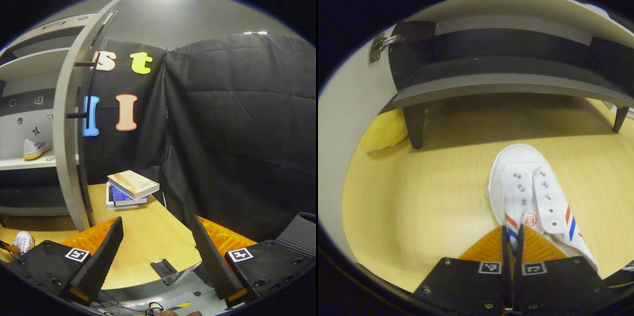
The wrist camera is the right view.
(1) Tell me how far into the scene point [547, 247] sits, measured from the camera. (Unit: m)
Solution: 0.068 m
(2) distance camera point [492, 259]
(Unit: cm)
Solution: 6.5 cm
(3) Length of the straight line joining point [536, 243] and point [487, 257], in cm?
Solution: 3.7 cm
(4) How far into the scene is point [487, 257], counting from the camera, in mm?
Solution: 66 mm
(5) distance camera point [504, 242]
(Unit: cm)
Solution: 8.4 cm
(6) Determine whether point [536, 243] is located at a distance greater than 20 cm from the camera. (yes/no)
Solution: No
